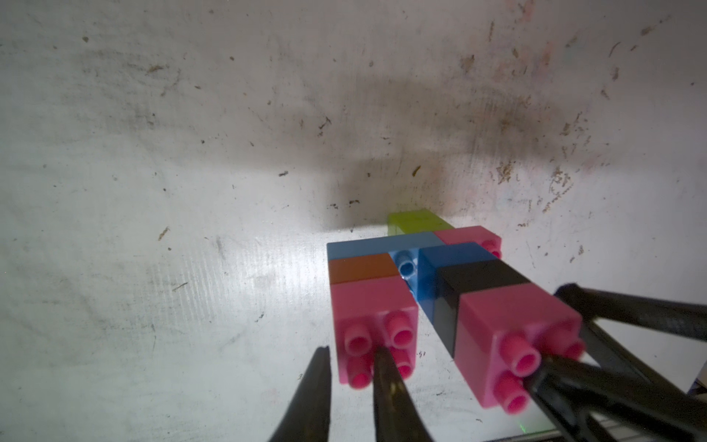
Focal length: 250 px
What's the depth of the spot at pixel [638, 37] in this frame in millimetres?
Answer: about 172 mm
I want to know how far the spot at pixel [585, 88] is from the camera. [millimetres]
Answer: about 177 mm
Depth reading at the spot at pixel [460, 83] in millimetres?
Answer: about 162 mm
